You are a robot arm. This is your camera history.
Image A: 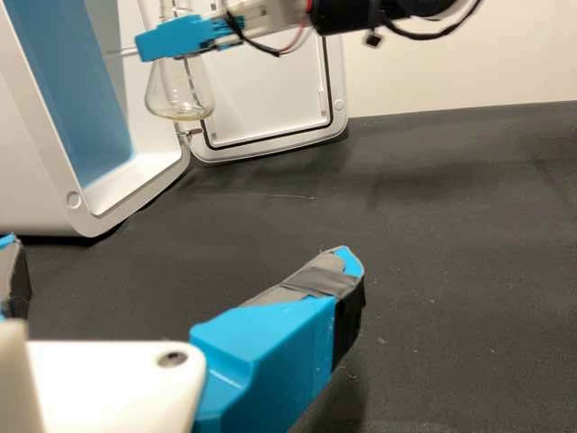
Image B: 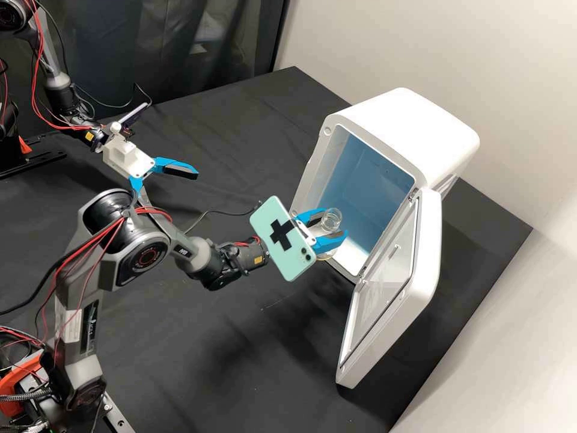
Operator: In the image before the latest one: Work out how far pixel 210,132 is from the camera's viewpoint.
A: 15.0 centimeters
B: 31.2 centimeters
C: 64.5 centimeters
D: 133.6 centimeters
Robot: C
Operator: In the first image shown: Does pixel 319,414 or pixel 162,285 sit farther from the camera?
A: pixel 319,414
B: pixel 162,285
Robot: B
